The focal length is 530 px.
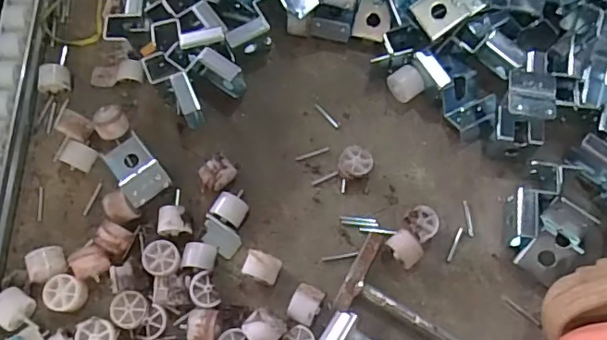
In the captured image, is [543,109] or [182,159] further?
[182,159]

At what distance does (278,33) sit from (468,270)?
0.34m

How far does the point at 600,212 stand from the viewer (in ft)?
1.83

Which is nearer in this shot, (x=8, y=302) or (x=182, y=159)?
(x=8, y=302)

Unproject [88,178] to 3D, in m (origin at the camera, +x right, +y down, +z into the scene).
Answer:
(-0.235, 0.010, 0.580)

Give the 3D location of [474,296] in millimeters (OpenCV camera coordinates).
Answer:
(172, 128, 536)

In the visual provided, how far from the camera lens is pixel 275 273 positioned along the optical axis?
520 millimetres

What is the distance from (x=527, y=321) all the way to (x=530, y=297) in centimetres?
2.4

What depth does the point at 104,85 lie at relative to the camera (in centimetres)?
61.0

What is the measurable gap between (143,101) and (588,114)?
487 millimetres

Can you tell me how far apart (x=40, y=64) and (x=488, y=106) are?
509 mm

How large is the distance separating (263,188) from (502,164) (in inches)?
10.31

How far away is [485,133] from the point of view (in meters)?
0.58

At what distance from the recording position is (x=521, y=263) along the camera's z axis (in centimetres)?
52.6

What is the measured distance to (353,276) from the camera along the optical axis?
52.5cm

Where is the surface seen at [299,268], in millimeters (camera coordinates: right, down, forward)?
(-4, 101, 545)

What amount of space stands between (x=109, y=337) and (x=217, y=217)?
0.15 metres

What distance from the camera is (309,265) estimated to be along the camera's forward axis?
54.6 centimetres

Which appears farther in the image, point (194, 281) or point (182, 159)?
point (182, 159)

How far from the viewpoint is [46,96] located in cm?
60.4

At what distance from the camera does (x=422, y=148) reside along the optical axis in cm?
58.7
